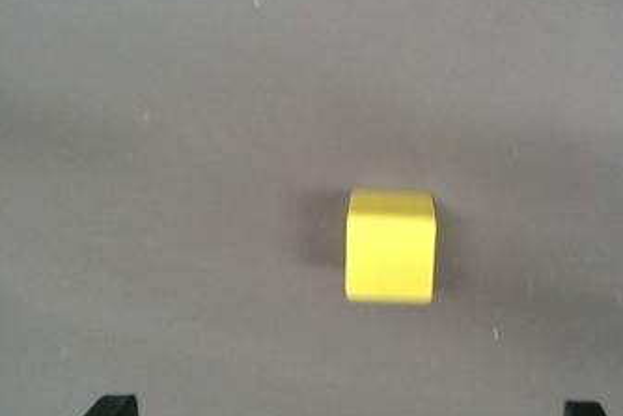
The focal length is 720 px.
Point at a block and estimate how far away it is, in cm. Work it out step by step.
Pixel: (390, 222)
Endpoints: (388, 301), (393, 191)
Size in the image = √((393 - 388)² + (301 - 191)²) = 110 px
Physical size ≈ 6.7 cm
Distance from the camera = focal length × physical size / size in the image = 720 × 6.7 / 110 = 43.9 cm
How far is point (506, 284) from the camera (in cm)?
46.4
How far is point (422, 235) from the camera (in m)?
0.403
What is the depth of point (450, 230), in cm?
45.3
